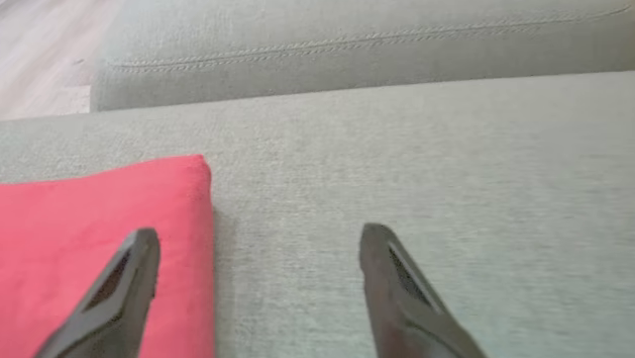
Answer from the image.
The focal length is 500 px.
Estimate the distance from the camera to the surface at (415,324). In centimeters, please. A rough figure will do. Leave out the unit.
8
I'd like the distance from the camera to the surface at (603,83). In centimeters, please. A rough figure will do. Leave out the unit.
31
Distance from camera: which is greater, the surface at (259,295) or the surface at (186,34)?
surface at (186,34)
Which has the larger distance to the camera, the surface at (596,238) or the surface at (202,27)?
surface at (202,27)
